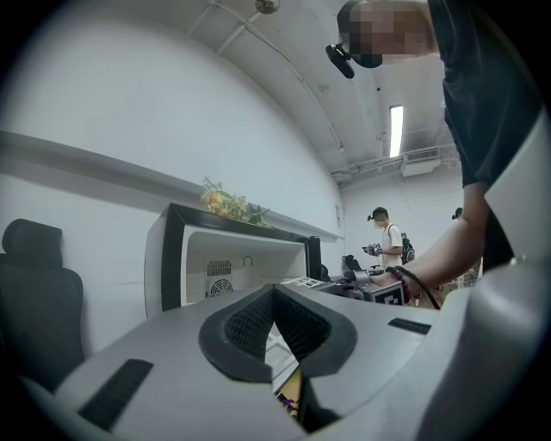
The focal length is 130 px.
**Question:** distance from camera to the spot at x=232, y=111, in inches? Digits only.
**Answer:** 32.5

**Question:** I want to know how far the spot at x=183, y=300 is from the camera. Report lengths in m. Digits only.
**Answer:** 0.117

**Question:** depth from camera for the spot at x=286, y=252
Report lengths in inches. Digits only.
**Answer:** 17.7

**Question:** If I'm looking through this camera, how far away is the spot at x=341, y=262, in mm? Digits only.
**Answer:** 2741

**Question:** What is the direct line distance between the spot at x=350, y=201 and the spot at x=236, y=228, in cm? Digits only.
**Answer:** 367.7

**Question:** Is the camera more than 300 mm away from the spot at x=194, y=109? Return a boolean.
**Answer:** true

